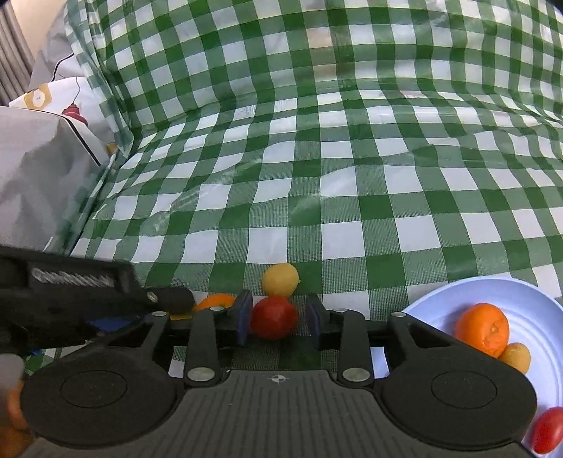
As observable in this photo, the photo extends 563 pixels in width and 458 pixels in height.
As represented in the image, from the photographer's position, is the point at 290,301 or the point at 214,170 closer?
the point at 290,301

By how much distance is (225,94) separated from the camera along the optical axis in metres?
0.349

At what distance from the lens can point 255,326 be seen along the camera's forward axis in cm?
15.8

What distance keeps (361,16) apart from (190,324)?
0.392 m

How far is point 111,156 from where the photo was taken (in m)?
0.353

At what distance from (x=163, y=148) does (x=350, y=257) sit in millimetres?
310

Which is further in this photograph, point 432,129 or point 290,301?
point 432,129

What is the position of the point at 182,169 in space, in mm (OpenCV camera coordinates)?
(-118, -80, 297)

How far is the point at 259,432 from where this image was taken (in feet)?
0.130

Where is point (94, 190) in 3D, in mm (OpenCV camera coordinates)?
(-271, -66, 312)

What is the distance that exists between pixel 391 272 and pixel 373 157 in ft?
0.406

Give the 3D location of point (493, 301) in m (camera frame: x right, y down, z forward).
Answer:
(0.139, 0.043, 0.124)

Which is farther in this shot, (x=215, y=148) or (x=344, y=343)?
(x=215, y=148)

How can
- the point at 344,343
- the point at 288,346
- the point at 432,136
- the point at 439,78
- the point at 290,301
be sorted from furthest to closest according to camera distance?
1. the point at 439,78
2. the point at 432,136
3. the point at 290,301
4. the point at 288,346
5. the point at 344,343

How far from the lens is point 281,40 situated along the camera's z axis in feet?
0.949

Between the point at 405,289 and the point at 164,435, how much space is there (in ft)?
0.549

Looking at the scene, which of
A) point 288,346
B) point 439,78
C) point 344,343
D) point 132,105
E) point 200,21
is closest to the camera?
point 344,343

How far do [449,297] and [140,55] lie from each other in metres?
0.481

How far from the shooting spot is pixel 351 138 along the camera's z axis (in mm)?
263

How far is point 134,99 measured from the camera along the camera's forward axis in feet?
1.141

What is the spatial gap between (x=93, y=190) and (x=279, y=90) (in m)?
0.310

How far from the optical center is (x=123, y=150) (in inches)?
13.98

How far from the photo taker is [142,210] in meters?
0.266
